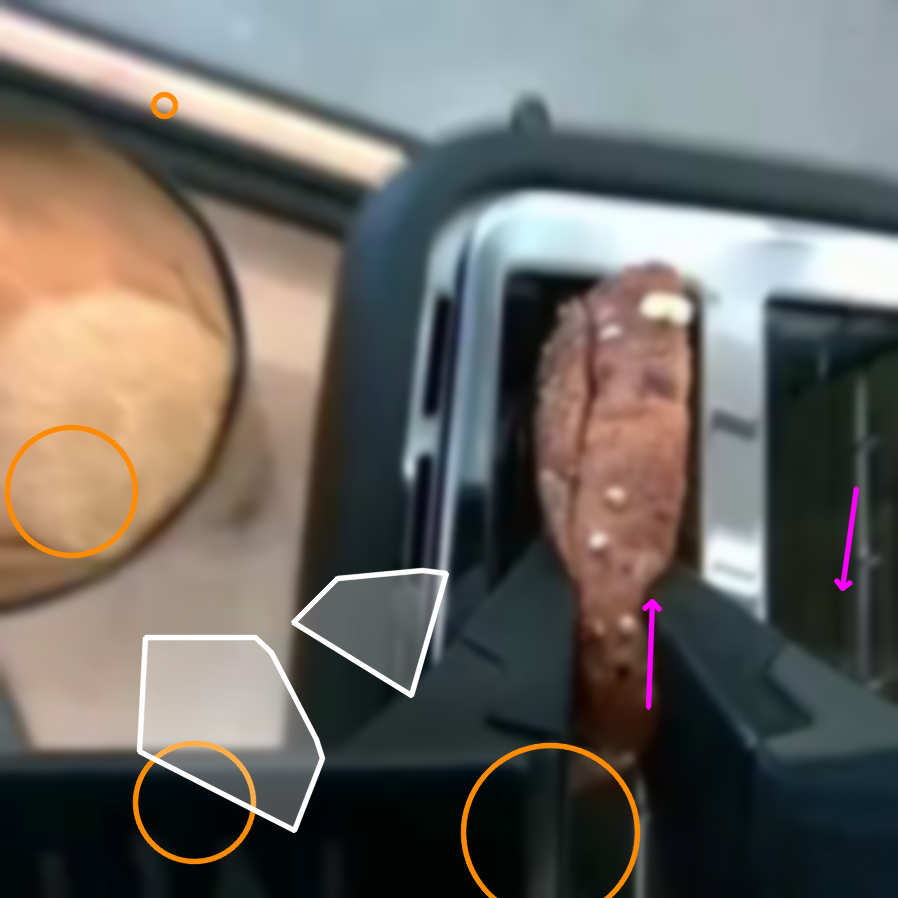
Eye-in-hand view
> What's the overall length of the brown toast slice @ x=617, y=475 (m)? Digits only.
0.067
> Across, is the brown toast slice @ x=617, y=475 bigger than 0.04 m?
No
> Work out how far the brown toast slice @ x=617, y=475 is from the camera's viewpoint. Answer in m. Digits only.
0.100
